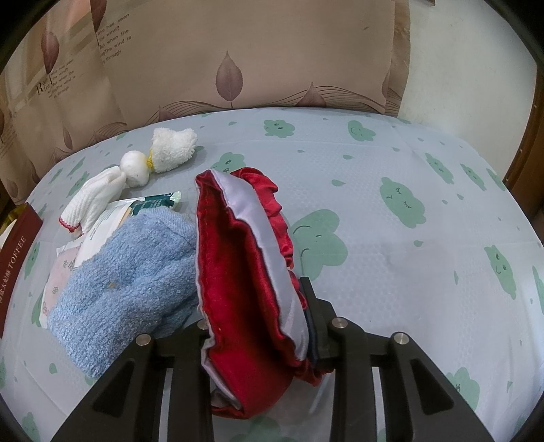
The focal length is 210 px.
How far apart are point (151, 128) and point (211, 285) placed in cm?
40.5

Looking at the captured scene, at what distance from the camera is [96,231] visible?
12.5cm

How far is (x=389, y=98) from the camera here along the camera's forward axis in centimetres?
28.2

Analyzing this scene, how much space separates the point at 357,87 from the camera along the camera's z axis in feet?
0.88

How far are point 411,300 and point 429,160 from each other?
0.748 feet

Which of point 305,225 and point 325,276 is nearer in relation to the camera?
point 325,276

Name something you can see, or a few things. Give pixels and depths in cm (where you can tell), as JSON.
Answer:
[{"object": "dark red tin lid", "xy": [14, 258]}, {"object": "small white plush", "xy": [170, 153], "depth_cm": 19.8}, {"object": "white glove", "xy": [95, 197], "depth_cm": 14.4}, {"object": "blue towel", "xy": [129, 279], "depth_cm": 8.7}]

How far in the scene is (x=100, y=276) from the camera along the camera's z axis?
0.08m

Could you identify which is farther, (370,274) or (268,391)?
(370,274)

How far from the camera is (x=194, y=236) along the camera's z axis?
0.11 metres

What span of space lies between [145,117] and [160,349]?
0.45 meters

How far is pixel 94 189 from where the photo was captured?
0.14m

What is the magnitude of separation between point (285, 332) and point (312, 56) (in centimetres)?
35.6

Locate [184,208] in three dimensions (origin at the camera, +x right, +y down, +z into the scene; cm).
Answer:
(-7.9, -2.0, 17.9)

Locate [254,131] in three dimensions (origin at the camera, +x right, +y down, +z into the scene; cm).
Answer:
(-2.3, -13.9, 27.1)

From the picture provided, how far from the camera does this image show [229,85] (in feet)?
0.97

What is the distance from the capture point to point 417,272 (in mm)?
124

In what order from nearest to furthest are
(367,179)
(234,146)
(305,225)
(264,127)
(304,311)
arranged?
1. (304,311)
2. (305,225)
3. (367,179)
4. (234,146)
5. (264,127)
